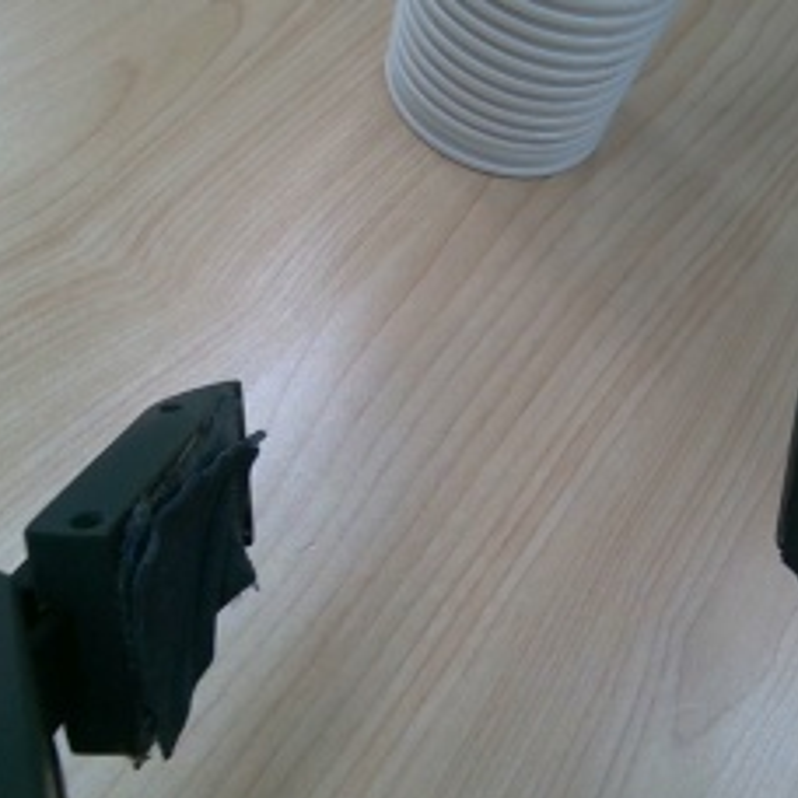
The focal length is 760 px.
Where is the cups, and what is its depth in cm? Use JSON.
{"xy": [523, 82], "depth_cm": 19.8}
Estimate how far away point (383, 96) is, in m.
0.23
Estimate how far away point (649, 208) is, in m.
0.24
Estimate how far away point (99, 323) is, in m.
0.18
